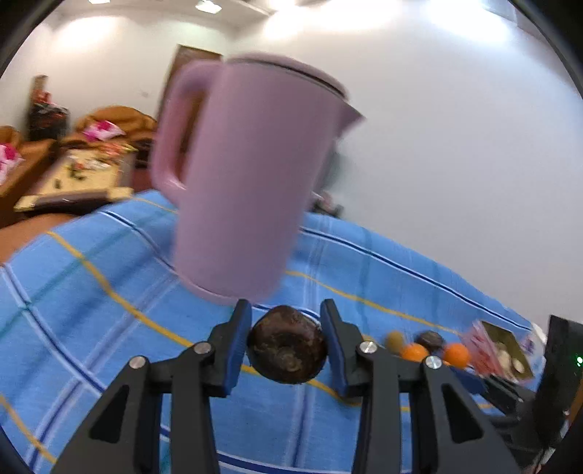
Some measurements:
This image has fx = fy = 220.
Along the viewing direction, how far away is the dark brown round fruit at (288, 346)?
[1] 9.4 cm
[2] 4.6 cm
[1] 9.4 cm
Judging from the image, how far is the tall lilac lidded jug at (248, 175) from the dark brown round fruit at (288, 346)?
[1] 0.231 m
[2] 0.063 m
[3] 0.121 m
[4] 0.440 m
[3] 0.121 m
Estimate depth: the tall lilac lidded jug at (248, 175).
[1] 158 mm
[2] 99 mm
[1] 158 mm
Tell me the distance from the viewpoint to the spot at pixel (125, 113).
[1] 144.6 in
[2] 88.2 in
[2] 88.2 in
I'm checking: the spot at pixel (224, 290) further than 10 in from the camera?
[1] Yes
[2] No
[2] No
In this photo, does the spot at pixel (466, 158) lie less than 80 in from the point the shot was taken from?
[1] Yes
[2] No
[1] Yes
